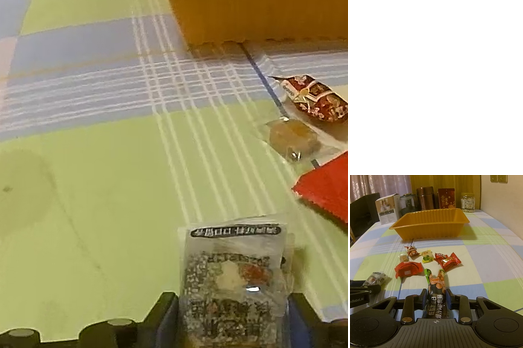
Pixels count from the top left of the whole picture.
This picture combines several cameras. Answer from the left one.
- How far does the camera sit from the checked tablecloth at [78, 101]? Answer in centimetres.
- Roughly 28.5 centimetres from the viewpoint.
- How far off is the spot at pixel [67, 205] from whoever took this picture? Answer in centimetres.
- The camera is 22.1 centimetres from the spot at pixel [67, 205].
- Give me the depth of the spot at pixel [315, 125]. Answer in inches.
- That's 9.9 inches.
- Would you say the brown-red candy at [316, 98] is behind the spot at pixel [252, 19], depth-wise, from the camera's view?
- No.
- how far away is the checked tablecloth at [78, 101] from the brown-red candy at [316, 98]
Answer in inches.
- The distance is about 5.8 inches.
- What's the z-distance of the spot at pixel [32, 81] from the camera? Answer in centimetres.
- The camera is 30.8 centimetres from the spot at pixel [32, 81].
